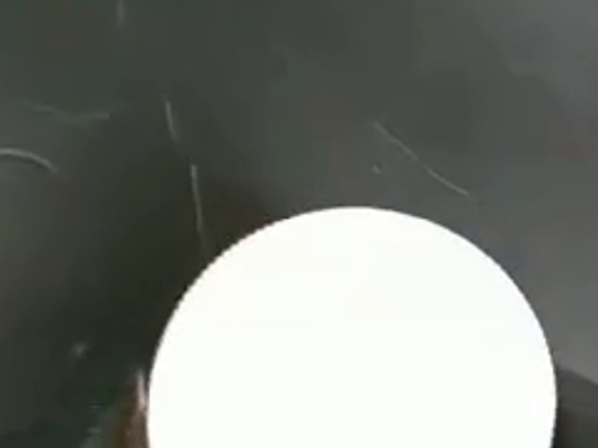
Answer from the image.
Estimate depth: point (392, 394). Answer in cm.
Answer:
8.4cm.
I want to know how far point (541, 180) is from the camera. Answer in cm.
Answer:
Roughly 16.0cm.
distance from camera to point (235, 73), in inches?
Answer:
That's 6.1in.
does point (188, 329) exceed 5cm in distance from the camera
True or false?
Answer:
true
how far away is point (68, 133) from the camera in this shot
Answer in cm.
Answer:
I'd say 15.1cm.
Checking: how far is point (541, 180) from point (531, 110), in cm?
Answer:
Around 1.4cm.
